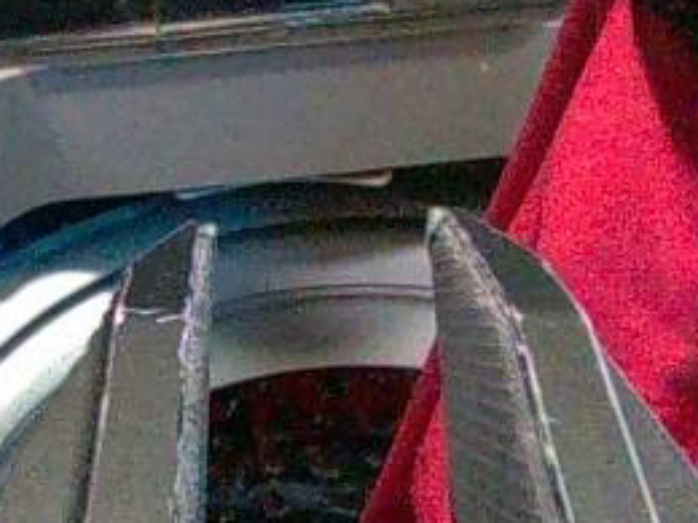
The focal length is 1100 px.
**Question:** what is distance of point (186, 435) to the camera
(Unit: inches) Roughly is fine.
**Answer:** Approx. 3 inches.

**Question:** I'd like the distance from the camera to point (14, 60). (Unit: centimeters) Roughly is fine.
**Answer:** Approx. 44 centimeters.

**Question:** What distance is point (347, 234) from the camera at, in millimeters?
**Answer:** Approx. 540 millimeters.

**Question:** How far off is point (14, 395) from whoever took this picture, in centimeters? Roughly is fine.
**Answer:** Approx. 48 centimeters.

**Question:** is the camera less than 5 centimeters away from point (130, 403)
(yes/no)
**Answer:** No.

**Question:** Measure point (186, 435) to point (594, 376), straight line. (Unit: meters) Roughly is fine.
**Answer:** Approx. 0.03 meters.

